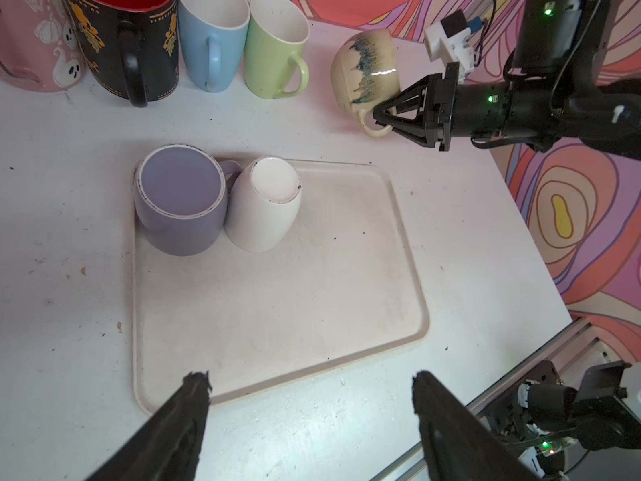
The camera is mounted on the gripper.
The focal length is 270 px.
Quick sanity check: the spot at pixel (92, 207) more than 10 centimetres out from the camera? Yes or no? Yes.
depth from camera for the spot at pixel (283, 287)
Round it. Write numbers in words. Thirty-four centimetres.
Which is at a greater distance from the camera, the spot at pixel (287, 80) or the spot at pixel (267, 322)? The spot at pixel (287, 80).
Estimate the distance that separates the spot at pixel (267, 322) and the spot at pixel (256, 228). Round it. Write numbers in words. Eleven centimetres.
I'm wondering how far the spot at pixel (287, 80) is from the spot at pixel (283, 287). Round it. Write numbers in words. Twenty-nine centimetres.
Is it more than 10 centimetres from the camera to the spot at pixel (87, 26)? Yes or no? Yes.
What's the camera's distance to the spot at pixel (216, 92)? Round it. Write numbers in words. Thirty-nine centimetres.
